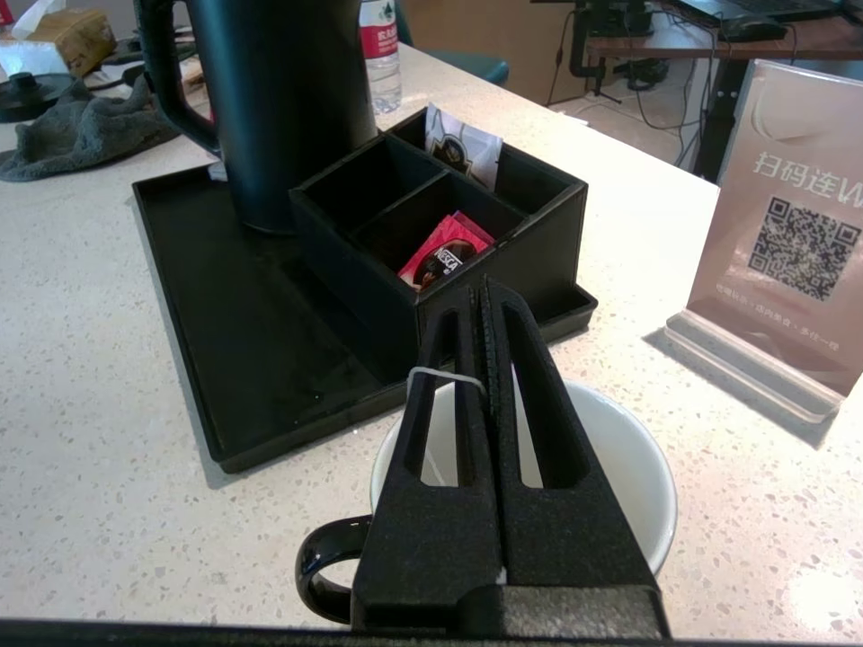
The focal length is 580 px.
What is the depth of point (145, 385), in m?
0.35
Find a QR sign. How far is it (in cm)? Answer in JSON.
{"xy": [806, 243], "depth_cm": 28.6}
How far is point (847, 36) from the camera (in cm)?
92.6
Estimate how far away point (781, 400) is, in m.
0.31
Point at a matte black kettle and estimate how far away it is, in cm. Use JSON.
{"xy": [279, 46], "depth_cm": 39.1}
